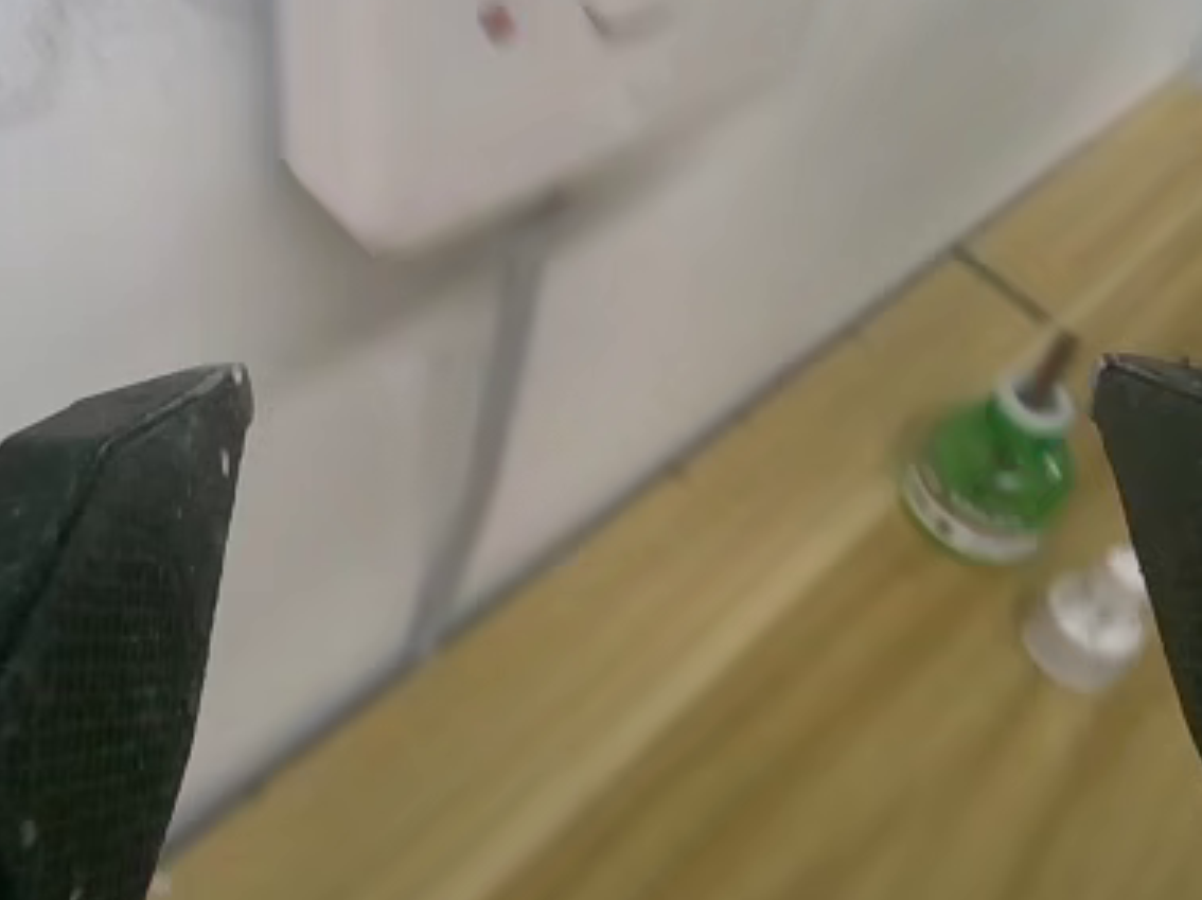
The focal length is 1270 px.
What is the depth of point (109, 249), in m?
0.172
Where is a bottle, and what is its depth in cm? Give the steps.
Location: (993, 472)
Edges: (935, 538), (1070, 403)
Apparent size = sqrt((1070 - 935)^2 + (538 - 403)^2) = 191 px
Actual size: about 5.6 cm
Depth = focal length * actual size / apparent size = 1270 * 5.6 / 191 = 37.2 cm
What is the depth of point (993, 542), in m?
0.368
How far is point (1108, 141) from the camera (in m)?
0.558
